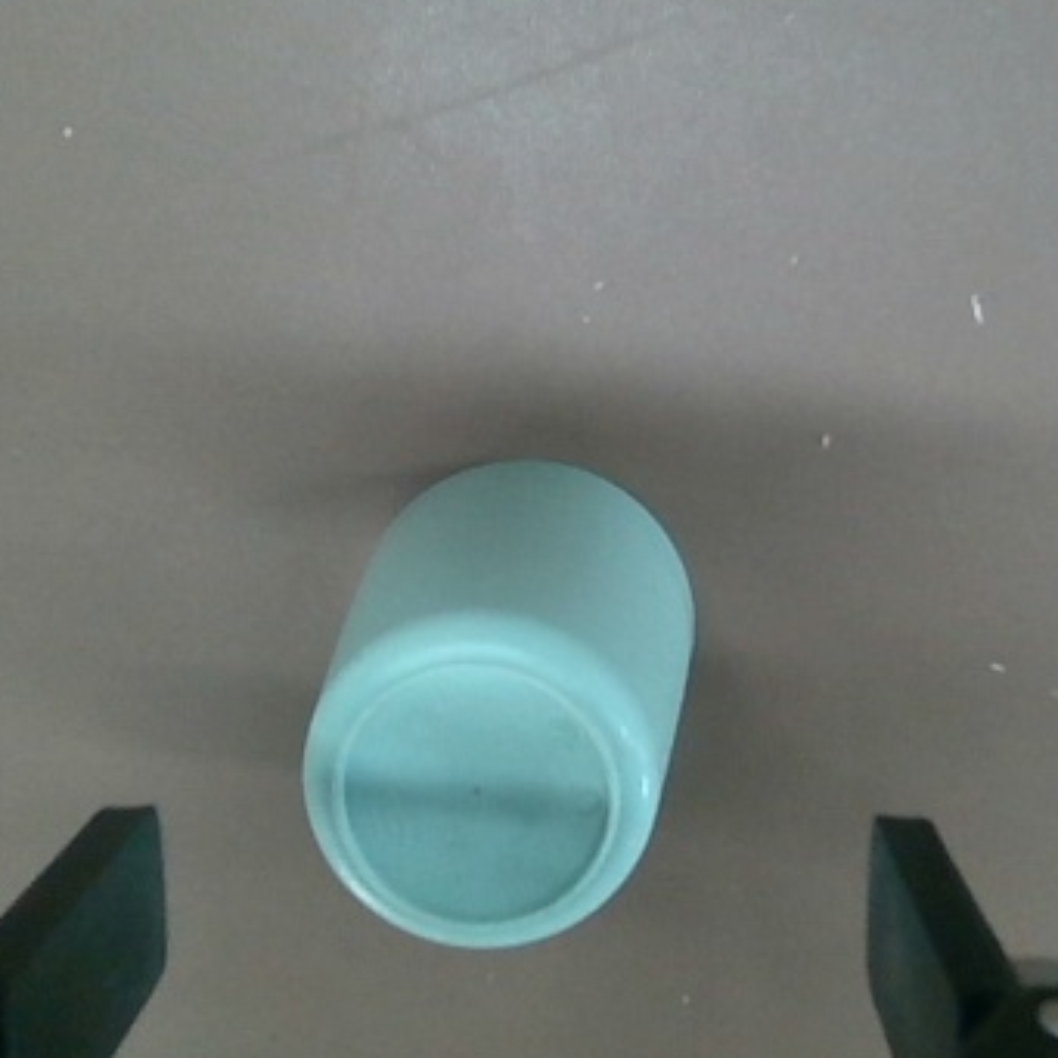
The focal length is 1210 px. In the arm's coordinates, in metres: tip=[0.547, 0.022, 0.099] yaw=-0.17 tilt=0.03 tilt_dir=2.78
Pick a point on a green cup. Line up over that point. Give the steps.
Green cup: at (507, 699)
Going straight down, the gripper lands at: (538, 782)
Error right in the image: about -0.004 m
Error up in the image: about 0.013 m
Image right, in the arm's axes = (cos(yaw), sin(yaw)) = (cos(-0.17), sin(-0.17)) = (0.986, -0.169)
Image up, in the arm's axes = (-sin(yaw), cos(yaw)) = (0.169, 0.986)
Move = error right * image right + error up * image up = -0.004 * (0.986, -0.169) + 0.013 * (0.169, 0.986) = (-0.002, 0.013) m
New position = tip + move = (0.547, 0.022) + (-0.002, 0.013) = (0.545, 0.035) m
Distance to move = sqrt((-0.002)^2 + 0.013^2) = 0.013 m
Lined up before moving (within 0.02 m)? 0.013 < 0.02, so yes
